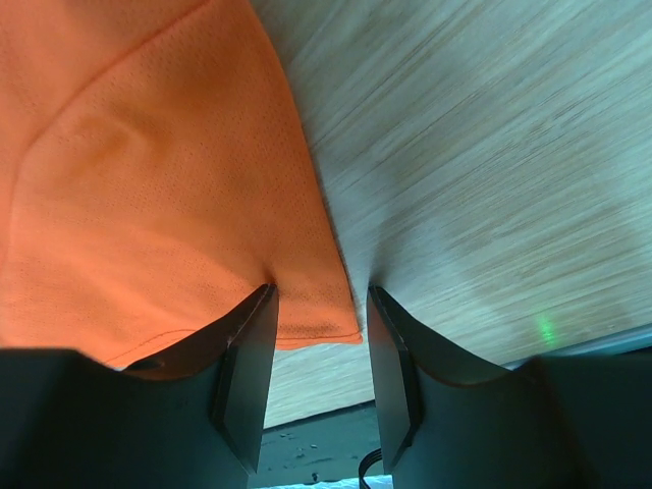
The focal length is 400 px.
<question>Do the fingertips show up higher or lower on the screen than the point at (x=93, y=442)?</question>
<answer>higher</answer>
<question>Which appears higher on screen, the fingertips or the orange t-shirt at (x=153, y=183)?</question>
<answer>the orange t-shirt at (x=153, y=183)</answer>
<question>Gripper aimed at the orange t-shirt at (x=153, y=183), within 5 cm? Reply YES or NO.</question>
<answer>NO</answer>
